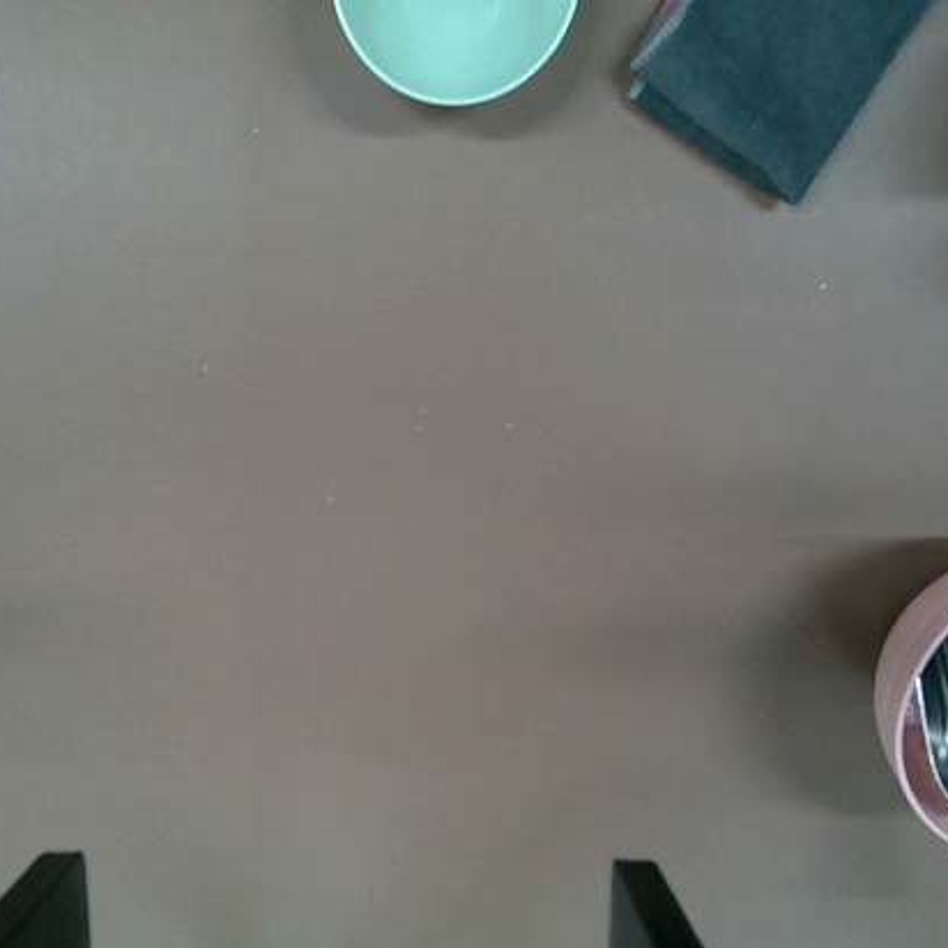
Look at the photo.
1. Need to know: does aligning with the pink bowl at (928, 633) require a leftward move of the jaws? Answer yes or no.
no
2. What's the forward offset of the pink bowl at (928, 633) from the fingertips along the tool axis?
316 millimeters forward.
